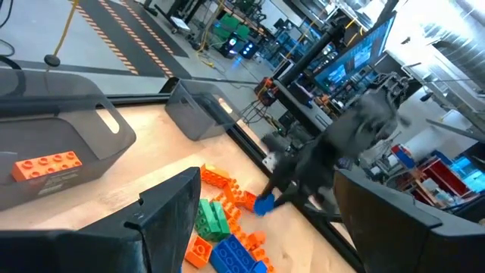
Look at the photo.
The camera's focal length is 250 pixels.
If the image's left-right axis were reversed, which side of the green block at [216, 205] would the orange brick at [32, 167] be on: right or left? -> right
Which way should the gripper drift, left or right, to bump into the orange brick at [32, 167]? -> left
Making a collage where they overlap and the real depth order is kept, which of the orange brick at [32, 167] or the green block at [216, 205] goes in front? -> the orange brick
